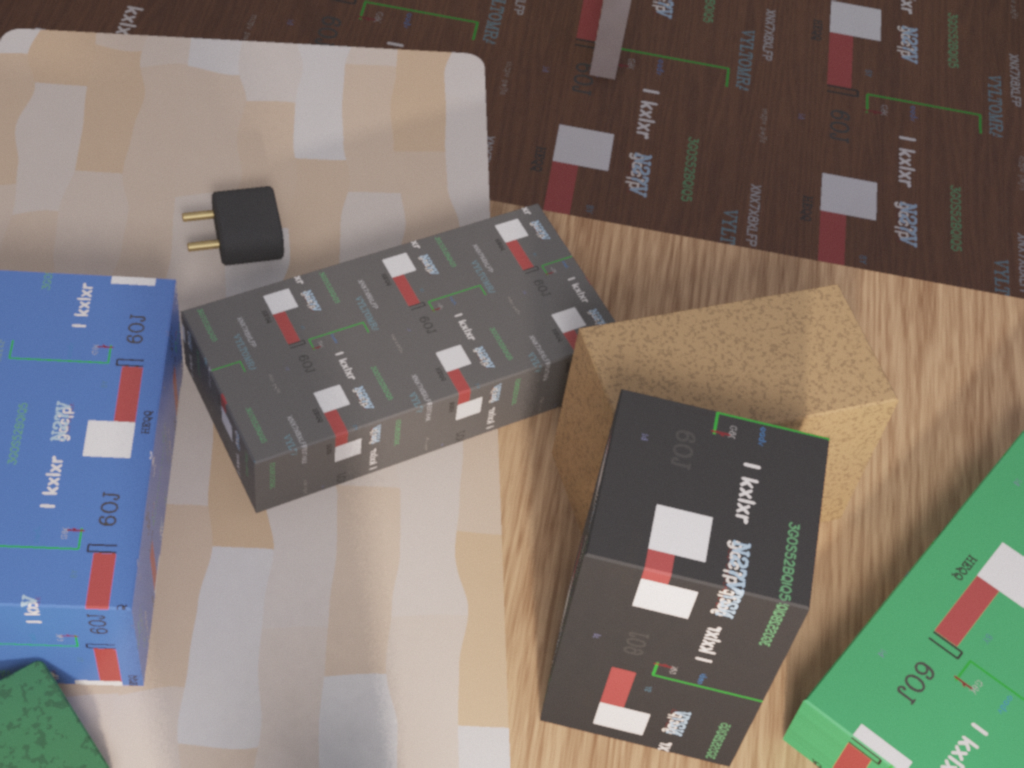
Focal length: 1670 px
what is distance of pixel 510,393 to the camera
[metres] 0.73 m
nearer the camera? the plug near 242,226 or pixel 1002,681 pixel 1002,681
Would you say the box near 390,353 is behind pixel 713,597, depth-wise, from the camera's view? yes
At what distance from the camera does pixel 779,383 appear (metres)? 0.67 m
